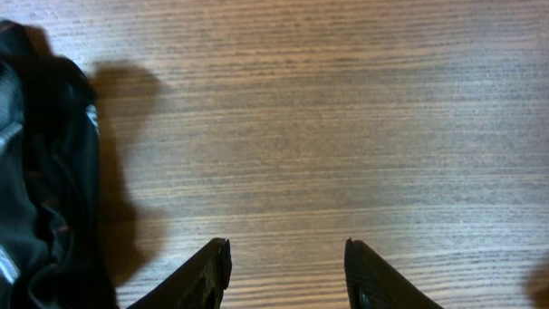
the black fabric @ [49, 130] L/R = left
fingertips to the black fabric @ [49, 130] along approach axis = 2.4 in
